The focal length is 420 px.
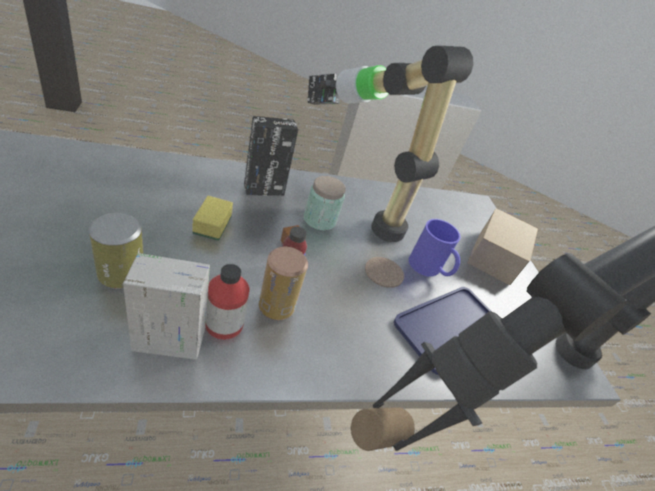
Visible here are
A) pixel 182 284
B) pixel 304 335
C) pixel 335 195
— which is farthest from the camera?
pixel 335 195

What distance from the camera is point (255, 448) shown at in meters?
1.443

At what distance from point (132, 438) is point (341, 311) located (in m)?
1.019

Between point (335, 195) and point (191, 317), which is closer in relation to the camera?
point (191, 317)

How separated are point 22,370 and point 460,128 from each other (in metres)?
1.785

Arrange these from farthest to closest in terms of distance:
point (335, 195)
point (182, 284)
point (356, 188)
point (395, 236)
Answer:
point (356, 188), point (395, 236), point (335, 195), point (182, 284)

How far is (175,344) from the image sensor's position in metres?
0.620

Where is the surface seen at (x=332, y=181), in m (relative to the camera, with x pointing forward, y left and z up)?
(0.913, -0.010, 0.139)

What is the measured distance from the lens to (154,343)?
618 millimetres

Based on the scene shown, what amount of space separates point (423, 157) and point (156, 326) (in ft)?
1.897

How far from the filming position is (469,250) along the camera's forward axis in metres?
1.023

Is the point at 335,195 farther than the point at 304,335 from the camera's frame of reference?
Yes

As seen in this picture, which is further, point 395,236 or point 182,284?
point 395,236

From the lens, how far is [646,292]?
0.715 metres

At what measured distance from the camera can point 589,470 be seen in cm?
168.6

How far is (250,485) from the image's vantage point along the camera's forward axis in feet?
4.448

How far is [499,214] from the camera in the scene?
1.021 meters

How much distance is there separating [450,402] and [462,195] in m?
0.668

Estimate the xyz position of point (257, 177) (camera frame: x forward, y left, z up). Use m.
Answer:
(0.945, 0.157, 0.153)

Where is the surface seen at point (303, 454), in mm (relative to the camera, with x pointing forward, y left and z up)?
(1465, 84, -727)

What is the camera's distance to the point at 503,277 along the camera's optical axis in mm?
959

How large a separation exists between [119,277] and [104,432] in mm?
959

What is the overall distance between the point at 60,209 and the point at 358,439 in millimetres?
700
